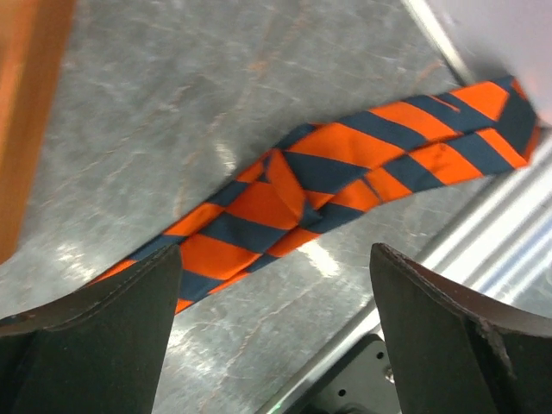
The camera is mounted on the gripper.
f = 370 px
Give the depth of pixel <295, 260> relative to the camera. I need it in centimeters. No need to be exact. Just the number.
26

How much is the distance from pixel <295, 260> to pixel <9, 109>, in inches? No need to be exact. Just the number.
7

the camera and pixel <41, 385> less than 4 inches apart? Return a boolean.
True

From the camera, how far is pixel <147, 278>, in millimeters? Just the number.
111

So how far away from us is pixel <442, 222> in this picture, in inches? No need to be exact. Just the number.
11

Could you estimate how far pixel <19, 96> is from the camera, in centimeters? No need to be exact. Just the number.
17

